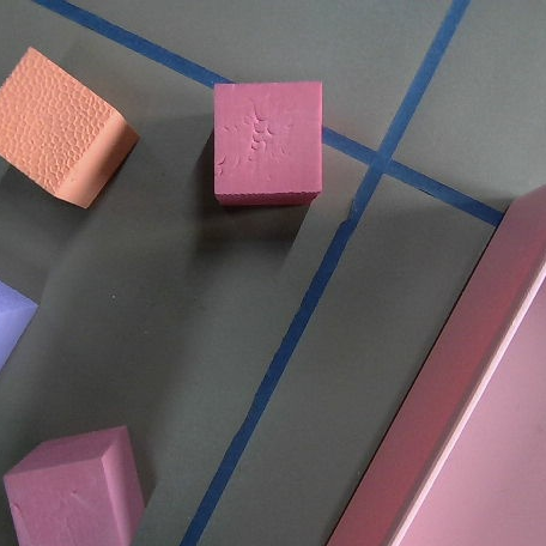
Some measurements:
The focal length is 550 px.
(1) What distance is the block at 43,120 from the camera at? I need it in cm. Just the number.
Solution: 30.8
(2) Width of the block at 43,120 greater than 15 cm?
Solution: No.
